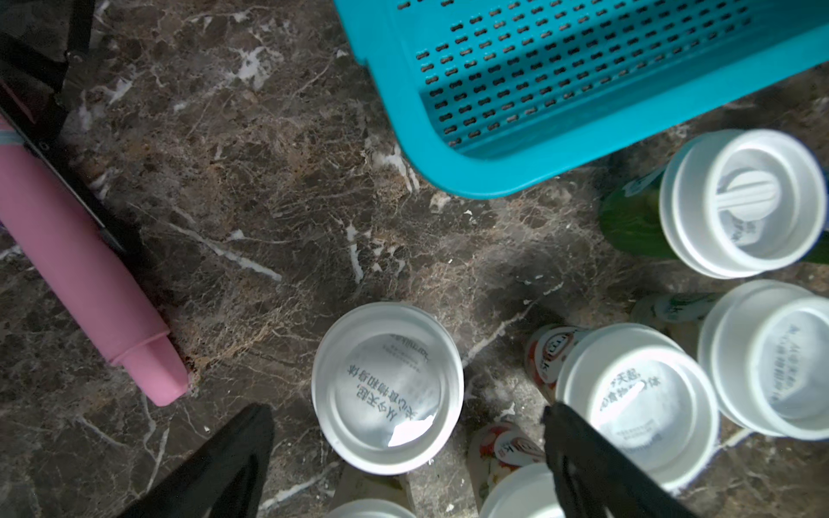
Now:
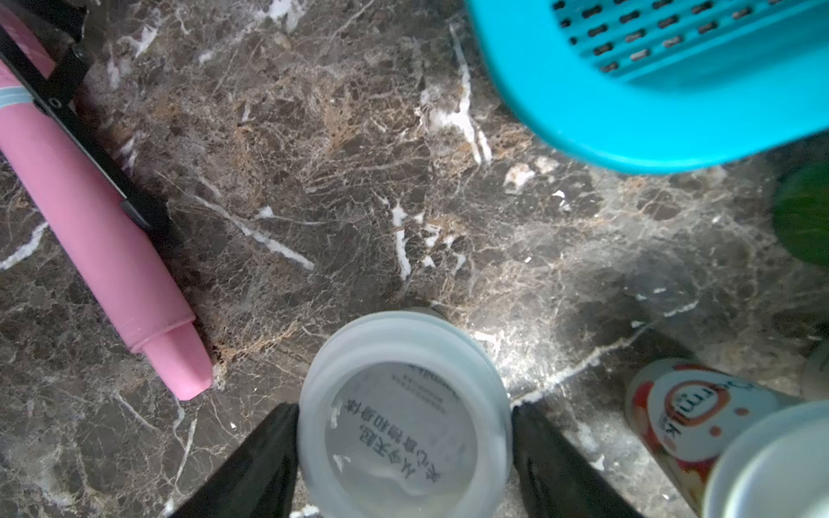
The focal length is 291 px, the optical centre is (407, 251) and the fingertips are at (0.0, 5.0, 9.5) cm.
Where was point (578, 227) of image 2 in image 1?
[483, 235]
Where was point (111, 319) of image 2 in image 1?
[86, 338]
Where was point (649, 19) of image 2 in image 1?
[497, 103]
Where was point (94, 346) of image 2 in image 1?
[55, 372]
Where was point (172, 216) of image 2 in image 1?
[145, 241]
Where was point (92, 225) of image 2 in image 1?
[72, 252]
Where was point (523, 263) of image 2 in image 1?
[447, 264]
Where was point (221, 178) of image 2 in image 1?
[195, 207]
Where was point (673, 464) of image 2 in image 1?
[547, 388]
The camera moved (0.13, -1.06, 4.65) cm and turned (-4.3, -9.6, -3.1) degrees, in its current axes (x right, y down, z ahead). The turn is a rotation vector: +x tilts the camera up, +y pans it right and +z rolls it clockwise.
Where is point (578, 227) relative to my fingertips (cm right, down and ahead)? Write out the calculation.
Same point in image 1: (483, 235)
Lens distortion: small
With the camera's turn undone = (483, 235) rotated by (4.3, 9.6, 3.1) degrees = (540, 217)
Shift in x = 540 − 578 = -38 px
Pixels from centre = 540 − 407 = 133 px
Depth = (focal length × move right − pixels from centre × move ahead) ÷ shift = (291 × 0.13 − 133 × 4.65) ÷ (-38) = (37.83 − 618.45) ÷ (-38) = -580.62 ÷ (-38) = 15.3 cm
Right of the camera = (x − centre x) × depth ÷ focal length = (578 − 407) × 15.3 ÷ 291 = 9.0 cm
Down from the camera = (y − centre y) × depth ÷ focal length = (227 − 251) × 15.3 ÷ 291 = -1.3 cm
From the fingertips = (right, down, depth) − fingertips = (9.0, -1.3, 15.3) − (0.0, 5.0, 9.5) = (9.0, -6.3, 5.8) cm
Would closing now pinch that exact spot? no
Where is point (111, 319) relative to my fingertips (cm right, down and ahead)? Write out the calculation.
Same point in image 1: (86, 338)
Lens distortion: small
With the camera's turn undone = (86, 338) rotated by (4.3, 9.6, 3.1) degrees = (179, 291)
Shift in x = 179 − 111 = 68 px
Pixels from centre = 179 − 407 = -228 px
Depth = (focal length × move right − pixels from centre × move ahead) ÷ shift = (291 × 0.13 − (-228) × 4.65) ÷ 68 = (37.83 − (-1060.2)) ÷ 68 = 1098.03 ÷ 68 = 16.1 cm
Right of the camera ≈ -16.4 cm
Down from the camera ≈ 3.6 cm
From the fingertips = (right, down, depth) − fingertips = (-16.4, 3.6, 16.1) − (0.0, 5.0, 9.5) = (-16.4, -1.4, 6.6) cm
Would closing now pinch that exact spot? no
